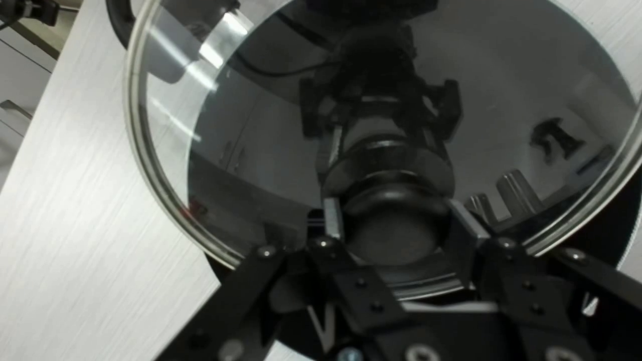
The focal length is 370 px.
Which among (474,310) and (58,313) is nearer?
(474,310)

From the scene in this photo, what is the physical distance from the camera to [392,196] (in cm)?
14.9

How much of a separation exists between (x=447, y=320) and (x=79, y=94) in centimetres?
35.7

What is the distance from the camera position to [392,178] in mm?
154

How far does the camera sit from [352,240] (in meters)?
0.156

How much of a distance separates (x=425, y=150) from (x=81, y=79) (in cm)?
31.1

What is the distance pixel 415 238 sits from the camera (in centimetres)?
15.6

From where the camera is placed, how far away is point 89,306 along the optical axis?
401mm

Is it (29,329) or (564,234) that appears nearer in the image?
(564,234)

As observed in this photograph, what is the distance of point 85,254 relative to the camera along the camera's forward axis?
379 millimetres

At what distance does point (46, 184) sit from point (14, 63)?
69.0 cm

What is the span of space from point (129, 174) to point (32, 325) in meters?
0.240

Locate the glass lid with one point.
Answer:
[261, 131]

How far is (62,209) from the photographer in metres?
0.365

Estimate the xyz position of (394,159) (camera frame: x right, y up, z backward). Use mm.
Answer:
(31, 10, -158)

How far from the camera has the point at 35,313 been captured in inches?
16.25

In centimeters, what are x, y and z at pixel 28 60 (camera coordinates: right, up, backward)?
(-66.2, 27.4, -83.0)

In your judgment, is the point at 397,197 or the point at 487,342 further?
the point at 397,197
